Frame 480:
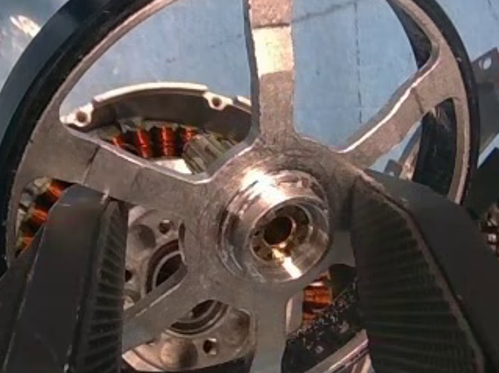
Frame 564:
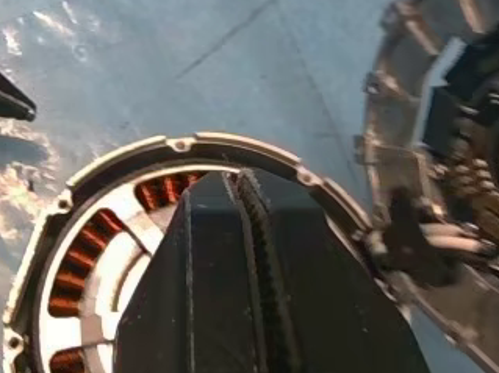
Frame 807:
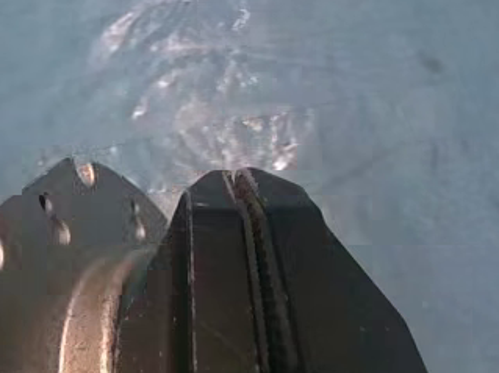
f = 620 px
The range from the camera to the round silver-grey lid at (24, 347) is 94mm.
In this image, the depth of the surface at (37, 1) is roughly 282mm.
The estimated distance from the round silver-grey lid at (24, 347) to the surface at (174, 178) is 137mm.
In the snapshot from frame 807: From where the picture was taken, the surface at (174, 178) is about 228mm away.
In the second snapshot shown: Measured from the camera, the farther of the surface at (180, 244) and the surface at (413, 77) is the surface at (413, 77).
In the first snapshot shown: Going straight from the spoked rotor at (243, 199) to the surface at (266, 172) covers 5mm.
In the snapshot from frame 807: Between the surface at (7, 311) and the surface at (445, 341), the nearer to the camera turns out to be the surface at (7, 311).
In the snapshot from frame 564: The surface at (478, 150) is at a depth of 133mm.
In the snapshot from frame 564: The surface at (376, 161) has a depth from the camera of 152mm.
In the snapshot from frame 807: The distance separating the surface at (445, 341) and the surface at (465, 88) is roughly 96mm.
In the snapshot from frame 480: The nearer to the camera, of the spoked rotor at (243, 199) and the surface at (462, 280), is the surface at (462, 280).
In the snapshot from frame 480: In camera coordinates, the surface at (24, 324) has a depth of 63mm.
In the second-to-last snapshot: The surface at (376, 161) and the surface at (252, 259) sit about 82mm from each other.
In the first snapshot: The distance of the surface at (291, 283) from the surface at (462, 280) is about 39mm.
